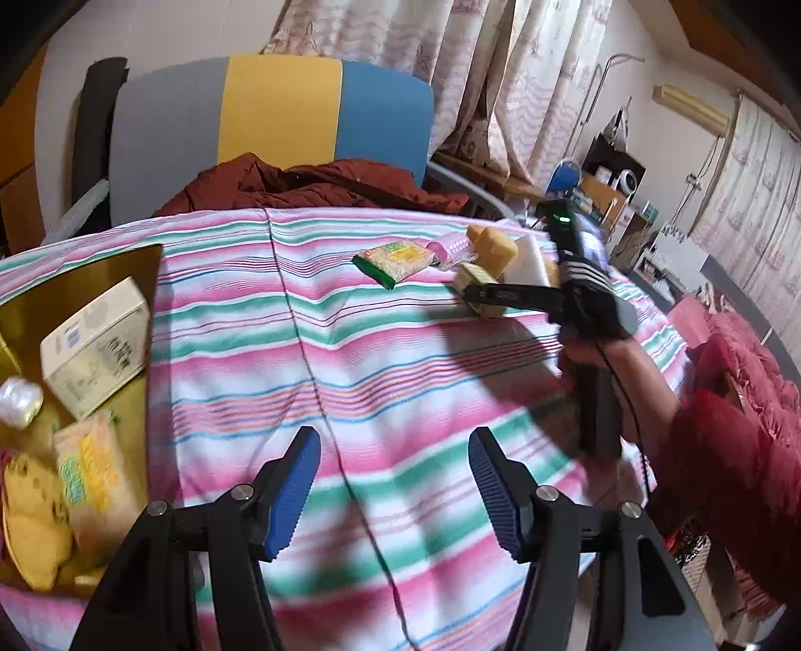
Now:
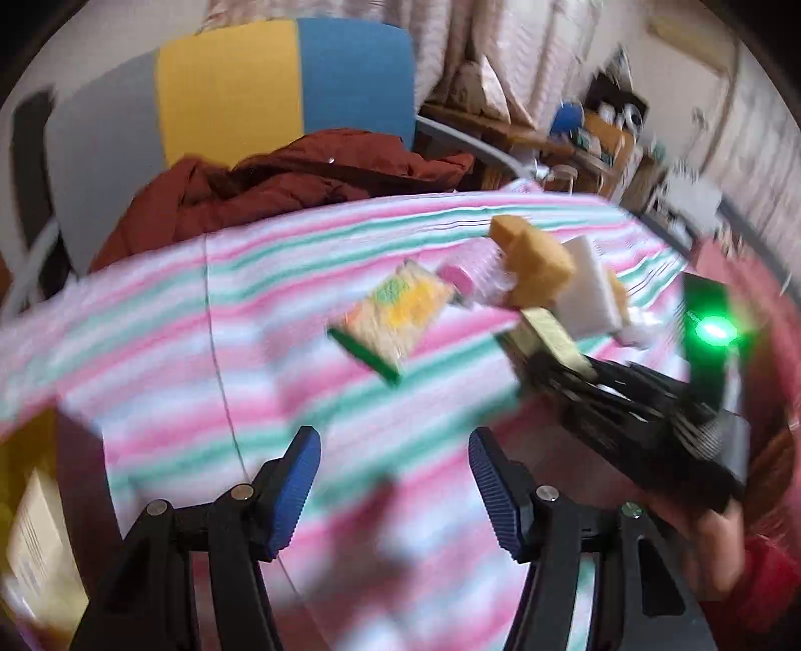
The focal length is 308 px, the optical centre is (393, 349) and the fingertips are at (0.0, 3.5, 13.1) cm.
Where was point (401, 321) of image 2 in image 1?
[399, 259]
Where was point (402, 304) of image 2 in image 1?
[401, 252]
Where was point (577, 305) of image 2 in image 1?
[520, 276]
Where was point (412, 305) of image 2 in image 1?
[407, 253]
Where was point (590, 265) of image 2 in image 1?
[531, 249]
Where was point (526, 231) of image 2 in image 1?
[488, 228]
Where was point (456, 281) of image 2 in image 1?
[436, 250]
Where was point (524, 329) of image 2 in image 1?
[463, 273]
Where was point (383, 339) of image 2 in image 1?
[388, 264]
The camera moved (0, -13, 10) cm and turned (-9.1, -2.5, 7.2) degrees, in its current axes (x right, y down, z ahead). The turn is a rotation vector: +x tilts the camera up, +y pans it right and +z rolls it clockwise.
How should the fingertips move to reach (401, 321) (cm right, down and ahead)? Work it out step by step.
Match in image 1: (399, 259)
Lens distortion: small
Without the rotation = (399, 259) rotated by (9.1, 2.5, -7.2) degrees = (398, 202)
Disparity in y = 202 − 321 = -119 px
Pixels from centre = 202 − 349 = -147 px
Depth = (focal length × move down − pixels from centre × move ahead) / disparity = (308 × (-13) − (-147) × 10) / (-119) = (-4004 − (-1470)) / (-119) = -2534 / (-119) = 21.3 cm
Right of the camera = (x − centre x) × depth / focal length = (401 − 393) × 21.3 / 308 = 0.6 cm
Down from the camera = (y − centre y) × depth / focal length = (321 − 349) × 21.3 / 308 = -1.9 cm
From the fingertips = (right, down, depth) − fingertips = (0.6, -1.9, 21.3) − (0.0, 3.5, 13.1) = (0.6, -5.4, 8.2) cm
If I closed now, would that point be between the fingertips? no
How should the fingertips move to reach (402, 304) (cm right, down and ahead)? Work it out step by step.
Match in image 1: (401, 252)
Lens distortion: small
Without the rotation = (401, 252) rotated by (9.1, 2.5, -7.2) degrees = (399, 194)
Disparity in y = 194 − 304 = -110 px
Pixels from centre = 194 − 349 = -155 px
Depth = (focal length × move down − pixels from centre × move ahead) / disparity = (308 × (-13) − (-155) × 10) / (-110) = (-4004 − (-1550)) / (-110) = -2454 / (-110) = 22.3 cm
Right of the camera = (x − centre x) × depth / focal length = (402 − 393) × 22.3 / 308 = 0.7 cm
Down from the camera = (y − centre y) × depth / focal length = (304 − 349) × 22.3 / 308 = -3.3 cm
From the fingertips = (right, down, depth) − fingertips = (0.7, -3.3, 22.3) − (0.0, 3.5, 13.1) = (0.7, -6.8, 9.2) cm
If I closed now, would that point be between the fingertips? no
